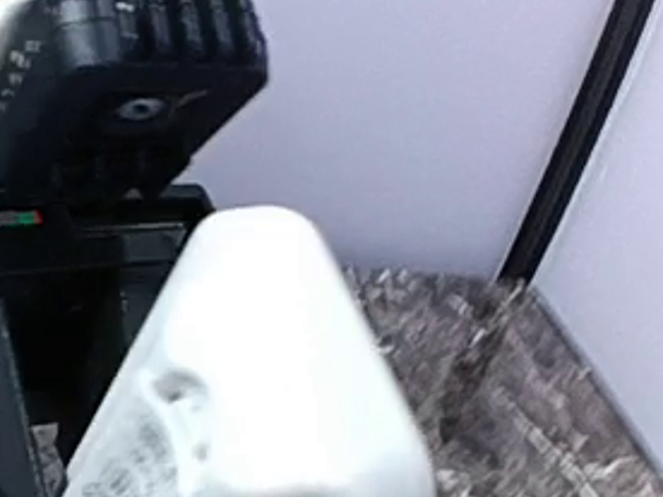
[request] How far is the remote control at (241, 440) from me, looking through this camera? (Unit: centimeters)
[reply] The remote control at (241, 440) sits about 9.2 centimeters away.
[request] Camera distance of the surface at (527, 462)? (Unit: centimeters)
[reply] That's 68.5 centimeters.
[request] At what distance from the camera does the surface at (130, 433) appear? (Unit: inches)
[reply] Estimated at 4.4 inches.
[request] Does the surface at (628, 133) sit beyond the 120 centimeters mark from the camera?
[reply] No.
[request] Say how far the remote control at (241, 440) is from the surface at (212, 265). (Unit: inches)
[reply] approx 0.9 inches
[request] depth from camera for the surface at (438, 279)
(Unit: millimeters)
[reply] That's 896 millimeters.
